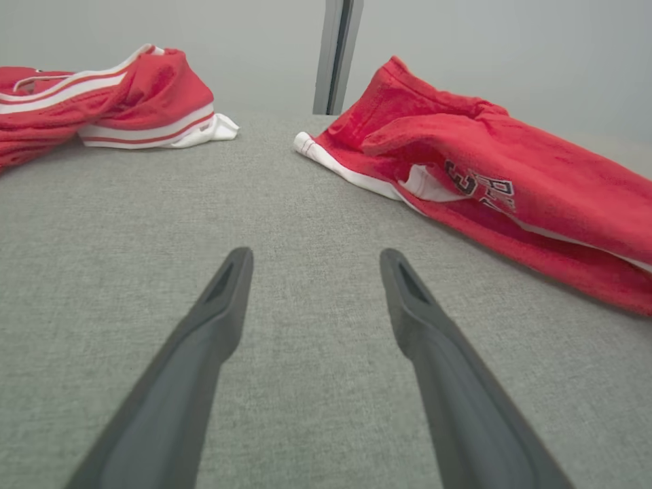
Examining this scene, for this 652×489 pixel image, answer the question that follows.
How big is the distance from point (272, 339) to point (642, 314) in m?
0.24

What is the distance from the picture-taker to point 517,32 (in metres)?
0.62

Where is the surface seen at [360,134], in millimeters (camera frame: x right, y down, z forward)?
(31, -100, 296)

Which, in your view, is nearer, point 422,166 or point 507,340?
point 507,340

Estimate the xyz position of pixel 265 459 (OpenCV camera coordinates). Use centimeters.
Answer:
(-2.4, 8.5, 13.0)

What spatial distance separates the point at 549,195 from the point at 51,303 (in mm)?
273

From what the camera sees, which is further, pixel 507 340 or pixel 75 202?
pixel 75 202

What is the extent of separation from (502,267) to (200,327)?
0.20 m

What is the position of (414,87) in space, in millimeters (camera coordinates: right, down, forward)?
(70, -124, 256)

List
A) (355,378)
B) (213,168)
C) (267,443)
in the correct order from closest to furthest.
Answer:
1. (267,443)
2. (355,378)
3. (213,168)

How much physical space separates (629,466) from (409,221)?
173mm

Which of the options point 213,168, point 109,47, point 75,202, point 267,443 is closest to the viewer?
point 267,443

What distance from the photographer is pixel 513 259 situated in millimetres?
221

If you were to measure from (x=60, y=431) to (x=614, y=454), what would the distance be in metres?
0.24

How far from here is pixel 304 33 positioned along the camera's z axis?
57.3cm

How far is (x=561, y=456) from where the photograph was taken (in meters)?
0.15

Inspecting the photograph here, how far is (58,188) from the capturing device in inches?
8.71

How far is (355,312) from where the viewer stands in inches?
7.04

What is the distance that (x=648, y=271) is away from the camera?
0.18 m

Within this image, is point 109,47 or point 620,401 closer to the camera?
point 620,401

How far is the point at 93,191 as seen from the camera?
222mm

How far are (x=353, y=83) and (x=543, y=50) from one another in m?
0.40

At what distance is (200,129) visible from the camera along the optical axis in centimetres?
29.0
